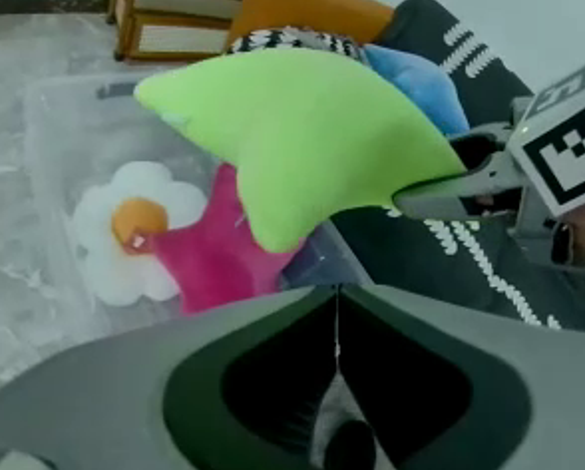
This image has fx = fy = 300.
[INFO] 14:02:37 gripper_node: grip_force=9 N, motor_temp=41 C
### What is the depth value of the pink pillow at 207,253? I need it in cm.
56.3 centimeters

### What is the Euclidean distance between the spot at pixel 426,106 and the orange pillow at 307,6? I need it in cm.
39.5 centimeters

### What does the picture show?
A robot gripper holds a bright green plush pillow above a clear bin containing a pink pillow and a white flower-shaped one, with more cushions behind.

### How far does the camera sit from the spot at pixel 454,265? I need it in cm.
55.8 centimeters

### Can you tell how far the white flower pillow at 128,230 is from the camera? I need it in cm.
64.4 centimeters

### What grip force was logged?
9 N

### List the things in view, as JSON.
["green pillow", "pink pillow", "white flower pillow", "blue pillow", "orange cushion", "black and white patterned cushion", "dark cushion with white stitching", "clear plastic bin", "robot gripper", "black and white marker"]

